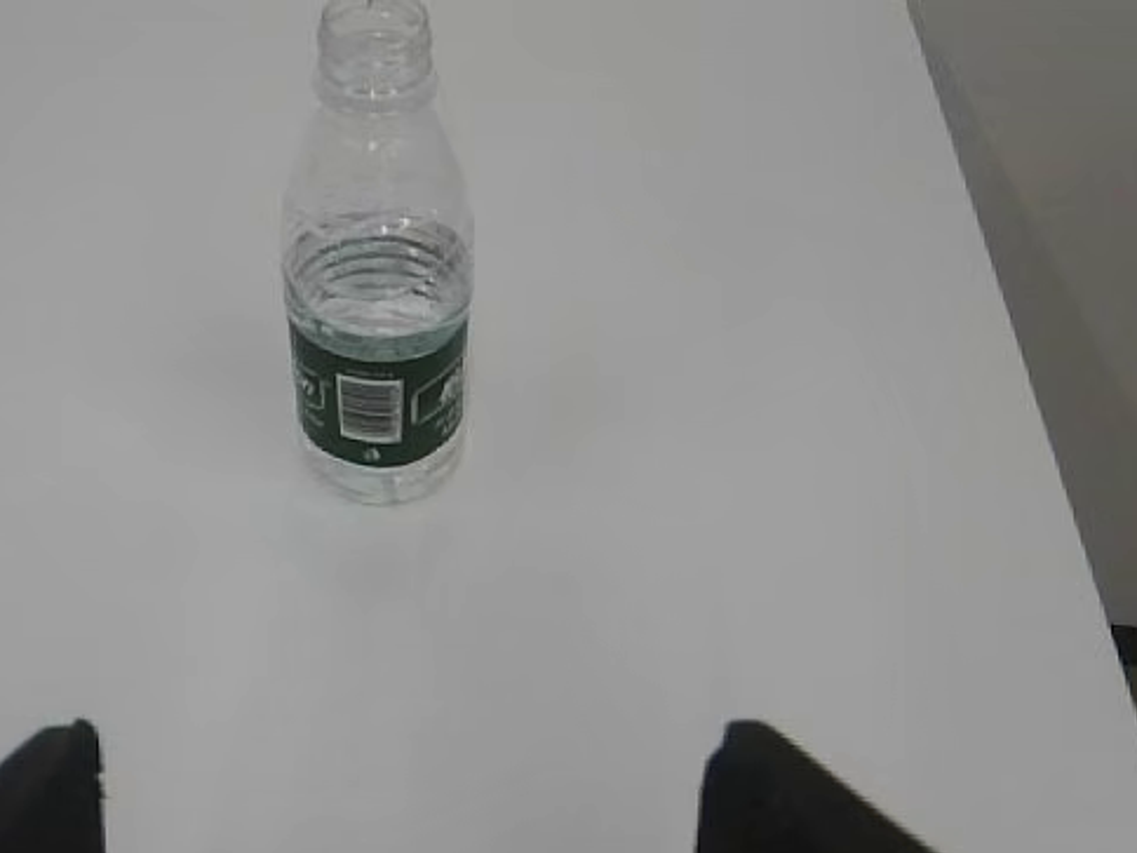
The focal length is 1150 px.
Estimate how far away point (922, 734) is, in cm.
36.9
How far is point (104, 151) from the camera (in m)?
0.545
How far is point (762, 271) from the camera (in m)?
0.499
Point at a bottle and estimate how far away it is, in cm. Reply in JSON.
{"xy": [377, 200], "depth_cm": 32.5}
